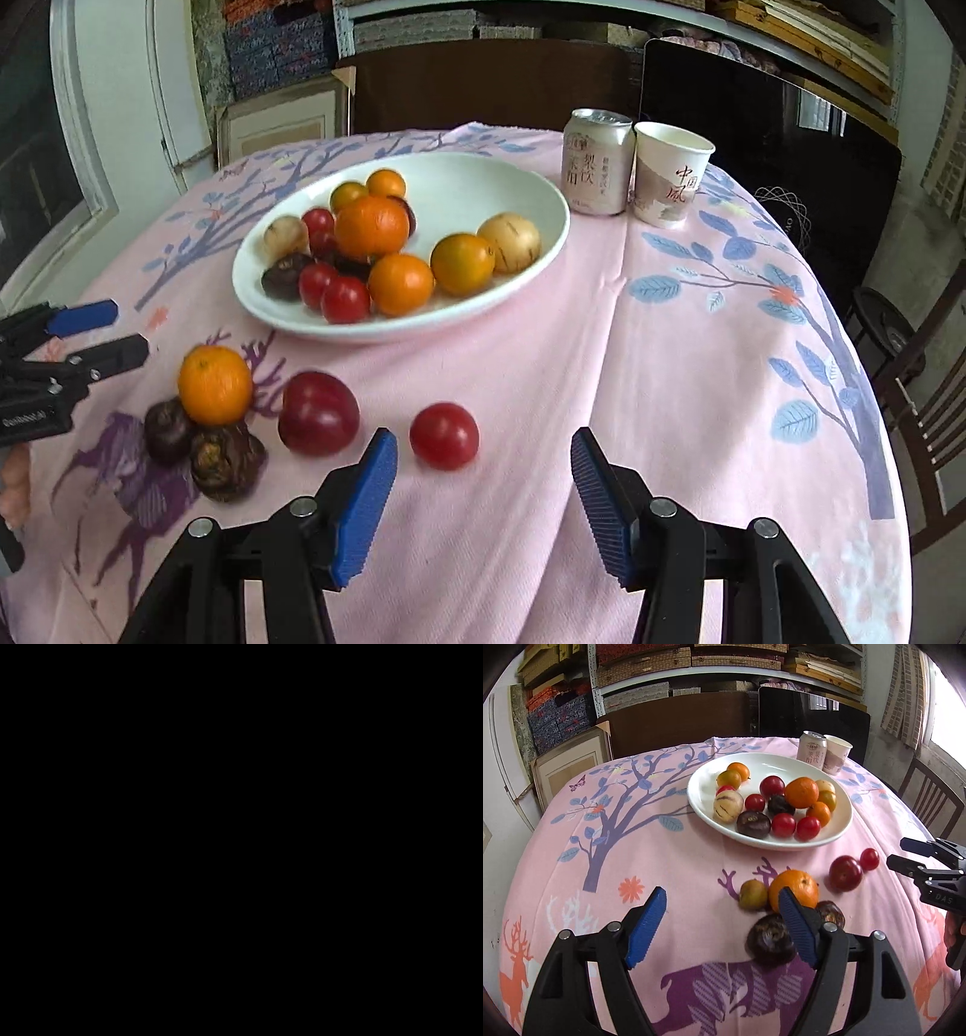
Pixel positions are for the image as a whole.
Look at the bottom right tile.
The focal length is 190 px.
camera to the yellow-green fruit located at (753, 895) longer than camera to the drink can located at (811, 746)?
no
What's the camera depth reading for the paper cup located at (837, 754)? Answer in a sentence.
From the viewpoint of this photo, the paper cup located at (837, 754) is 32.0 cm away.
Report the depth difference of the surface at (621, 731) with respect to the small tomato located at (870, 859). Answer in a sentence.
With the small tomato located at (870, 859) set to zero depth, the surface at (621, 731) sits at 61.5 cm.
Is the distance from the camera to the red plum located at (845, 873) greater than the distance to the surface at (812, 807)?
no
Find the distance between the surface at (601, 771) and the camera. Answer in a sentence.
The estimated depth of the surface at (601, 771) from the camera is 39.3 cm.
